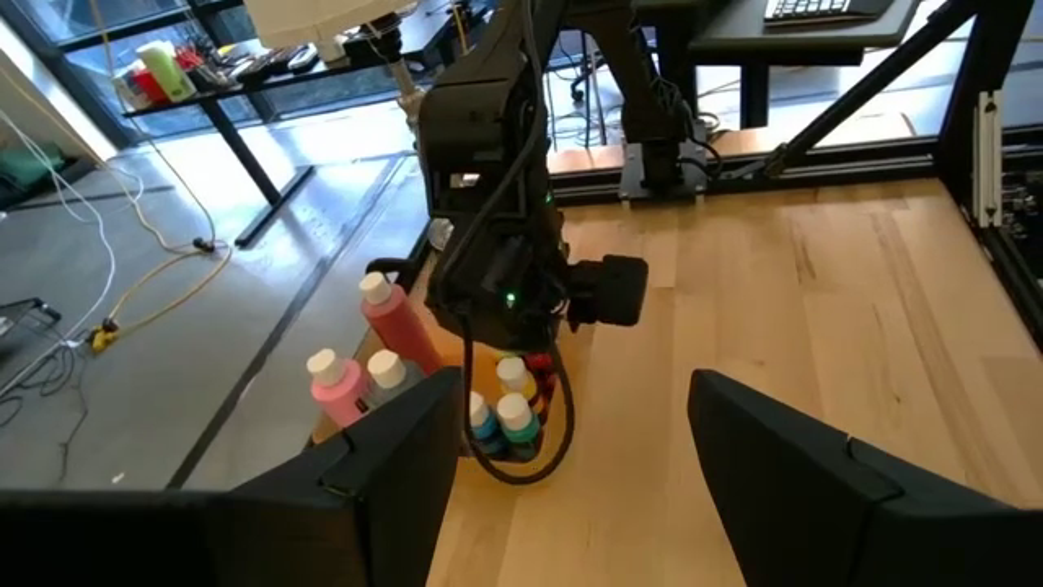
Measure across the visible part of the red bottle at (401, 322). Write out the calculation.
Real size ≈ 4.5 cm
Edge pixels: (379, 335), (416, 314)
Apparent size = √((416 - 379)² + (335 - 314)²) = 43 px
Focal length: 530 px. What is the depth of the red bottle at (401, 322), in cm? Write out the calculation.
Depth = focal length · real size / apparent size = 530 · 4.5 / 43 = 55.5 cm
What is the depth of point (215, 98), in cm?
224.8
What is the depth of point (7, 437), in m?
2.171
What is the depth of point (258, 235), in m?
2.891
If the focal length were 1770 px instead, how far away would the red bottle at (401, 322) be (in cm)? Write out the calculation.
Depth = focal length · real size / apparent size = 1770 · 4.5 / 43 = 185.2 cm
